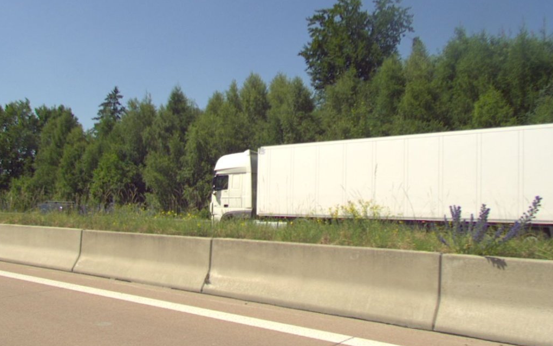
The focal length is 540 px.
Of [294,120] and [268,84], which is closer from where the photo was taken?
[294,120]

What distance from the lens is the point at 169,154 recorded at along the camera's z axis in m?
54.3

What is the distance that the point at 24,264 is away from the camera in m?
11.1

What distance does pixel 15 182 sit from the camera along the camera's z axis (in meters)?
74.4

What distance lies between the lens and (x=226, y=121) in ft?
161

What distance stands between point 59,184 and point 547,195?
68.5 metres

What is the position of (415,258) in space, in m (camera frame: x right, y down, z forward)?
(1.57, 0.95, 6.34)

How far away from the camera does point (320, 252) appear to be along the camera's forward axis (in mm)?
7007

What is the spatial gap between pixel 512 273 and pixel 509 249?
381 mm

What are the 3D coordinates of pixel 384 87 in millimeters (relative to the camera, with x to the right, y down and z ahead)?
(8286, -6475, 43217)

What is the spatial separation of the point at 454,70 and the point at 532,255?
137ft

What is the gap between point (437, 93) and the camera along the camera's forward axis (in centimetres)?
4048

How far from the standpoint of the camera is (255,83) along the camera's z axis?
56.1 metres

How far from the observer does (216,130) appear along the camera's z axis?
4898cm

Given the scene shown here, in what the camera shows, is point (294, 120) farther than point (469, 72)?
Yes

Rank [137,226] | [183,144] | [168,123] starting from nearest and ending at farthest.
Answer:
[137,226], [168,123], [183,144]

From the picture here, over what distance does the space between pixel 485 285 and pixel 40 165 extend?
254ft

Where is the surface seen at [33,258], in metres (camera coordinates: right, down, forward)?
(-5.16, 1.76, 11.01)

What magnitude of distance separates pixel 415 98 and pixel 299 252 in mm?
35293

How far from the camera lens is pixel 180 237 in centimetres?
876

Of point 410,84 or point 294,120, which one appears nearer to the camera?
point 410,84

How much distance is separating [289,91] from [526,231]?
151ft

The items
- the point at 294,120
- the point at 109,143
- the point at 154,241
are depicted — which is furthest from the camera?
the point at 109,143
